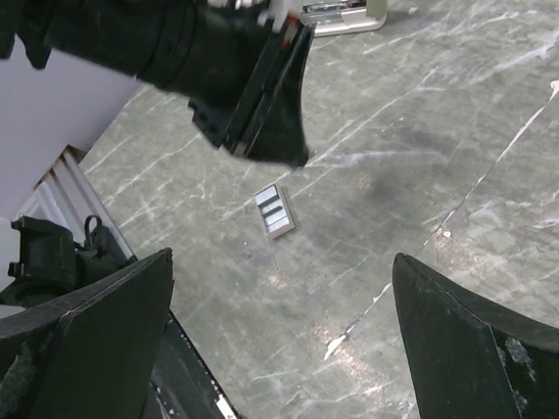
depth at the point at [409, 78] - 41 cm.
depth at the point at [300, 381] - 36 cm.
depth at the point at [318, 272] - 39 cm.
